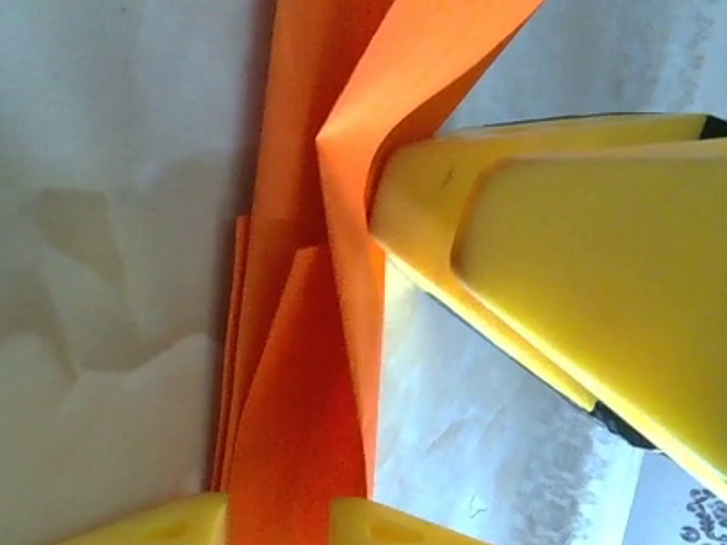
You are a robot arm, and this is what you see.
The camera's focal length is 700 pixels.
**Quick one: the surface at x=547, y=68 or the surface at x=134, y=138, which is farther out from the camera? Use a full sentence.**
Of the surface at x=134, y=138 and the surface at x=547, y=68, the more remote from the camera is the surface at x=547, y=68.

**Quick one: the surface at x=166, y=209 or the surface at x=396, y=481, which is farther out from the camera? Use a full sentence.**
Of the surface at x=396, y=481 and the surface at x=166, y=209, the more remote from the camera is the surface at x=396, y=481.

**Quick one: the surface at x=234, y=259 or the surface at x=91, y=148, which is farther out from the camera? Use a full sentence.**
Of the surface at x=91, y=148 and the surface at x=234, y=259, the more remote from the camera is the surface at x=234, y=259.

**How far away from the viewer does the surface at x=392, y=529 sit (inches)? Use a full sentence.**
The distance from the camera to the surface at x=392, y=529 is 3.2 in.

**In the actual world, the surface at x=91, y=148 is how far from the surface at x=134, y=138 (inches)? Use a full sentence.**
The surface at x=91, y=148 and the surface at x=134, y=138 sit about 0.2 in from each other.

